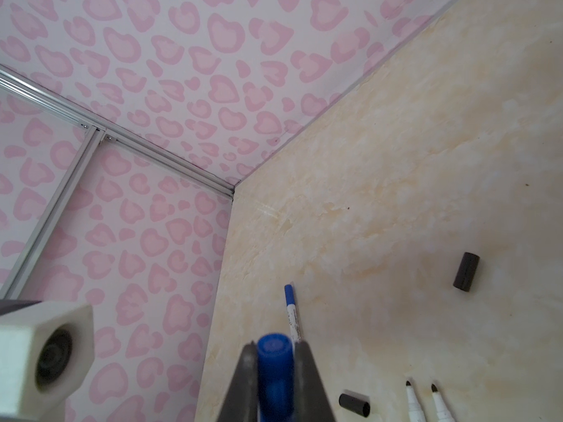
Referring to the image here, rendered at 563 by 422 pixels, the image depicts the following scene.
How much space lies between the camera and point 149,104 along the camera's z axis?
67.4 cm

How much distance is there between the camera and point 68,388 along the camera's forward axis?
0.356 feet

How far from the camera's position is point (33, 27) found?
537 millimetres

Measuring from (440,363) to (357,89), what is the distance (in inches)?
17.43

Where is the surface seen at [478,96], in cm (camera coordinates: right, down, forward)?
(23.8, -13.1, 34.2)

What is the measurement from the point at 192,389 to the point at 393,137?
2.267 ft

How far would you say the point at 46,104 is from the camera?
0.65 metres

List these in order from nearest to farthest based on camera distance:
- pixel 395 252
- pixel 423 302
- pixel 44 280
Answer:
1. pixel 423 302
2. pixel 395 252
3. pixel 44 280

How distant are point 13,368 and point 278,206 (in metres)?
0.54

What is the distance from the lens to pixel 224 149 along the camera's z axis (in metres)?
0.79

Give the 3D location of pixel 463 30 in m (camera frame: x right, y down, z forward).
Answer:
(0.254, -0.237, 0.392)

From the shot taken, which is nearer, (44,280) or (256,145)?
(44,280)

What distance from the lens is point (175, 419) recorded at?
0.65m

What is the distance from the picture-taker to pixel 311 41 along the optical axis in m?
0.52

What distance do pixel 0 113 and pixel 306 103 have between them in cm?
69.3

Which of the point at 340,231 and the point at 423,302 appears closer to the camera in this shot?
the point at 423,302

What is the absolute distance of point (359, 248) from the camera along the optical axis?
40.2cm

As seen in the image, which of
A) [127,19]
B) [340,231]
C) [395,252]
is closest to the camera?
[395,252]

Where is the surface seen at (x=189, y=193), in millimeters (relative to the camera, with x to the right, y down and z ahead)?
(-281, -50, 847)

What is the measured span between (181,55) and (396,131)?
1.471ft

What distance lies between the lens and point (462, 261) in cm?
28.4

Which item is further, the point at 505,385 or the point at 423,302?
the point at 423,302

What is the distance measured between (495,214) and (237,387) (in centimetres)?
31.0
